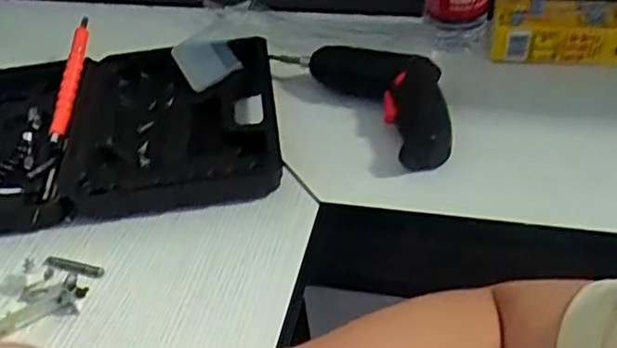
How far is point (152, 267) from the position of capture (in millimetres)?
474

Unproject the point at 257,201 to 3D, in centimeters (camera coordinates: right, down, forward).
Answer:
(-4.1, 2.2, 51.3)

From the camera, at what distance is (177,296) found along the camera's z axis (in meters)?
0.452

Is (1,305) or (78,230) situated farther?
(78,230)

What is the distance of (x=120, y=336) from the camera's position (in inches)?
16.48

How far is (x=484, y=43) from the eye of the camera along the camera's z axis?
641 mm

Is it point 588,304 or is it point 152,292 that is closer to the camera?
point 588,304

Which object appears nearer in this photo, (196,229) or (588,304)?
(588,304)

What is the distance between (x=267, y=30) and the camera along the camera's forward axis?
0.662 m

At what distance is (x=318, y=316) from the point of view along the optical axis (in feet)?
2.245

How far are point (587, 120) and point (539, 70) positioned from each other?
7.4 cm

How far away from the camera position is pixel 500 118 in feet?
1.890

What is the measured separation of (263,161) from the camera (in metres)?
0.511

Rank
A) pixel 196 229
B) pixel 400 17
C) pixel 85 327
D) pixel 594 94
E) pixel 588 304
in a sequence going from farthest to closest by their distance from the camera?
pixel 400 17, pixel 594 94, pixel 196 229, pixel 85 327, pixel 588 304

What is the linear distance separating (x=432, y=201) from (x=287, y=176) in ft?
0.389

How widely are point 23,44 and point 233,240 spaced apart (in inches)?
16.46

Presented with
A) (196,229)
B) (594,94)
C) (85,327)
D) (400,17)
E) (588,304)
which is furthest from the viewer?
(400,17)

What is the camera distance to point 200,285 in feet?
1.509

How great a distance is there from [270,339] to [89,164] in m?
0.217

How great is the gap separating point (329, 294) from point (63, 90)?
1.084 ft

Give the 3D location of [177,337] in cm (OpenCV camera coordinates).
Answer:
(-8.7, 10.8, 42.3)

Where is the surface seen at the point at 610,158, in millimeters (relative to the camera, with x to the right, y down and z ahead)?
(245, -12, 519)

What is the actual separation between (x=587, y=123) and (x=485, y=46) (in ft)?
0.429
